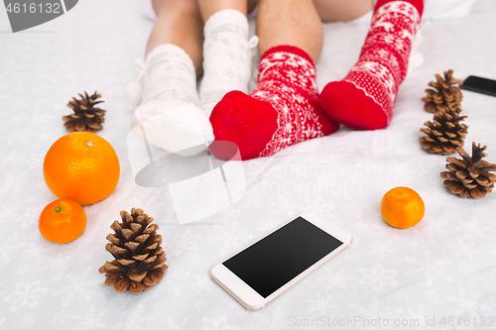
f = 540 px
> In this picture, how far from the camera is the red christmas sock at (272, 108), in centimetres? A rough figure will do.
Approximately 65 cm
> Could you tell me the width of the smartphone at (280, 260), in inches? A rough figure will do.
Approximately 2 in
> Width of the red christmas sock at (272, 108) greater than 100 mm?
No
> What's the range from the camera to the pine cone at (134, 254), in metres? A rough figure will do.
Approximately 0.50 m
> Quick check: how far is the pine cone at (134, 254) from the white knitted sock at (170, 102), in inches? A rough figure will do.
Approximately 8 in
